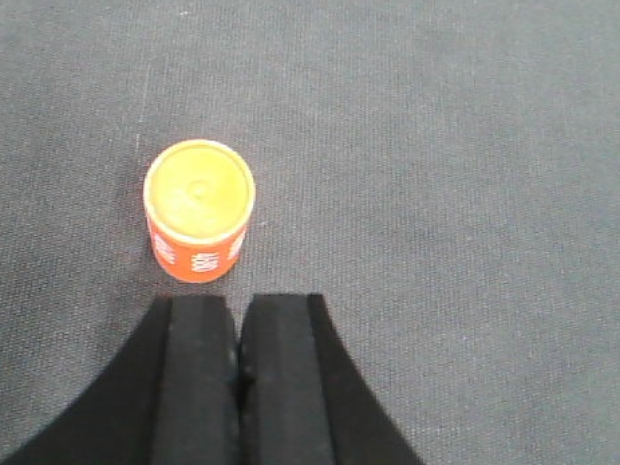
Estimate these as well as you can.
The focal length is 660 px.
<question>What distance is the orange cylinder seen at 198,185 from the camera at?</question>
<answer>0.27 m</answer>
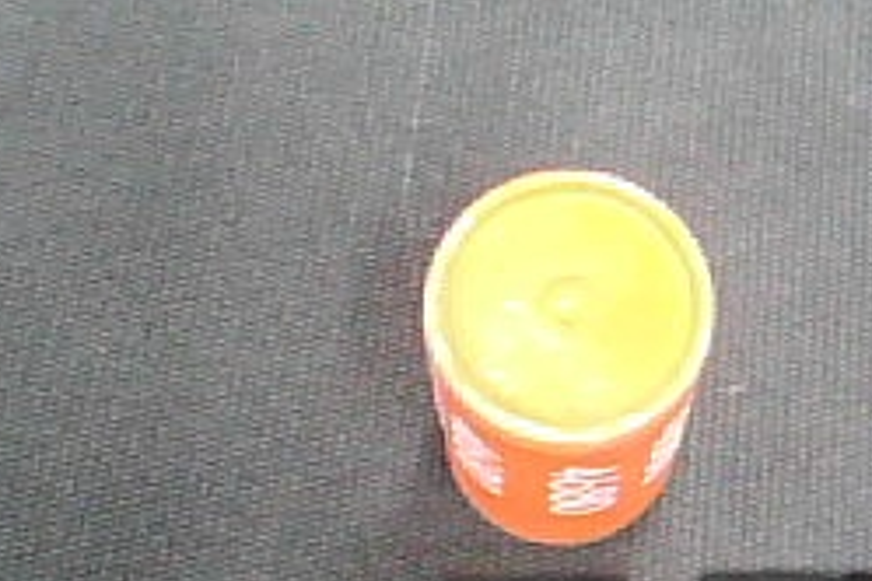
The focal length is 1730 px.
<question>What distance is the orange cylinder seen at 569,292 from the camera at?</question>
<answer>0.27 m</answer>
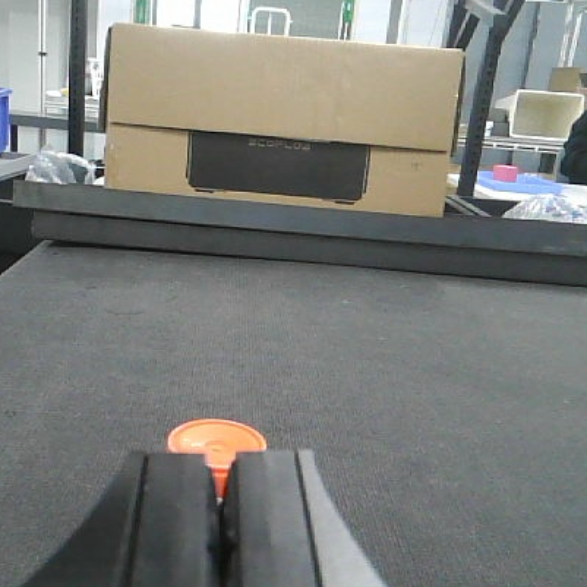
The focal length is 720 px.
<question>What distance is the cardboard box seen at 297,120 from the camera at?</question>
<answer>0.92 m</answer>
